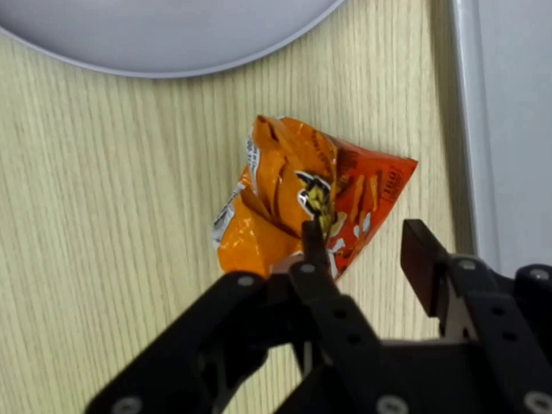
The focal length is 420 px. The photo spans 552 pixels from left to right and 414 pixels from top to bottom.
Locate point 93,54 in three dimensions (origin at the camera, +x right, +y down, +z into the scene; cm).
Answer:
(-9.0, -7.5, 20.8)

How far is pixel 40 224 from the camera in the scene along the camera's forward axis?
237mm

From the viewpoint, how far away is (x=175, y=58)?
21.1cm

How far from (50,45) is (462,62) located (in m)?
0.203

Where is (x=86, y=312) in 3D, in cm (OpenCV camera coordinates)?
(-11.1, 6.2, 25.0)

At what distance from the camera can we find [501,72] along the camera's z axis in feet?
0.737

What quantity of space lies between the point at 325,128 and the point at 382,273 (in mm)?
93

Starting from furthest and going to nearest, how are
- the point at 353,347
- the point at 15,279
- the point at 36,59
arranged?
the point at 15,279 → the point at 36,59 → the point at 353,347

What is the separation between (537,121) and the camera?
0.232m

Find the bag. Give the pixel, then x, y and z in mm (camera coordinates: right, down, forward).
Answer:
(289,190), at (6, -7, 177)

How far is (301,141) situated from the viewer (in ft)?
0.590

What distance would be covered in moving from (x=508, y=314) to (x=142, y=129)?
0.637ft

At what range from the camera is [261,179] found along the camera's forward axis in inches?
7.09

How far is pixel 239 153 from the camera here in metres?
0.232

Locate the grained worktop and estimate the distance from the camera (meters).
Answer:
[59, 201], 0.235 meters

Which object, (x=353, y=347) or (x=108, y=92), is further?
(x=108, y=92)

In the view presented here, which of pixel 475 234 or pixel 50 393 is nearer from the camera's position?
pixel 475 234

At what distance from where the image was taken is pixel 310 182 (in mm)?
175

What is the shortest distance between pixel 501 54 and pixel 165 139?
187 millimetres
